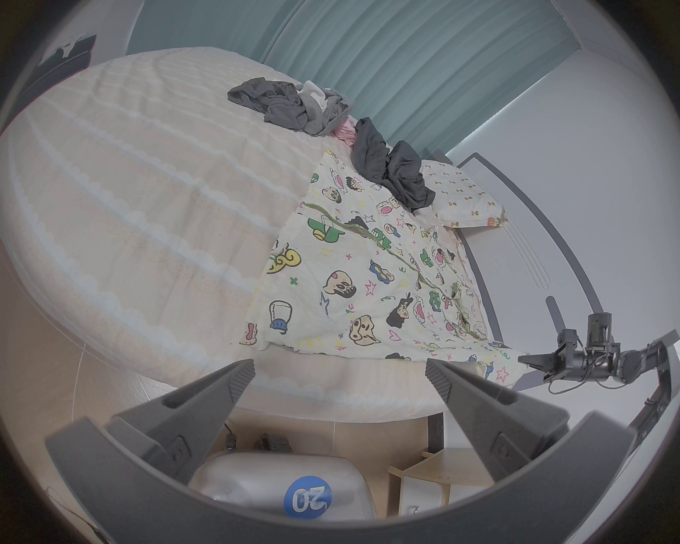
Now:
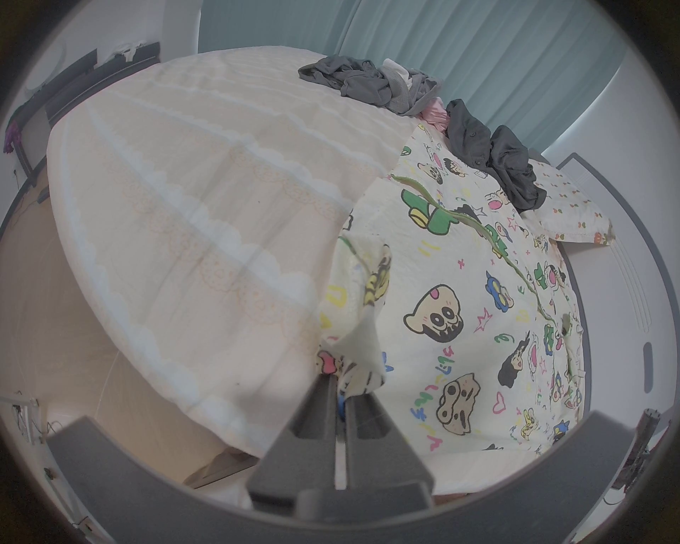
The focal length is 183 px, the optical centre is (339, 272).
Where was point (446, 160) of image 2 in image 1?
[348, 179]
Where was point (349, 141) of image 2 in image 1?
[272, 175]
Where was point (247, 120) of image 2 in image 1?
[193, 161]
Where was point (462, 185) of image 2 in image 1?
[358, 198]
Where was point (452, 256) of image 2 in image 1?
[342, 253]
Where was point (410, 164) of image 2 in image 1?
[316, 191]
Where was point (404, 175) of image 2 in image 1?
[311, 202]
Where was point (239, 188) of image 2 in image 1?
[204, 226]
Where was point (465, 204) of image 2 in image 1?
[357, 216]
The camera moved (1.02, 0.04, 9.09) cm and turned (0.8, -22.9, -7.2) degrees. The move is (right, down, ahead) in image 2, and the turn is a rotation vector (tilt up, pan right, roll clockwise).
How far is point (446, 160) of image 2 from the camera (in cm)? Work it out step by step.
Match in image 1: (348, 179)
Lens distortion: too large to triangulate
Depth by eye ~ 26.5 cm
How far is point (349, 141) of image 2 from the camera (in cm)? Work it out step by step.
Match in image 1: (272, 175)
Lens distortion: too large to triangulate
Depth by eye ~ 18.6 cm
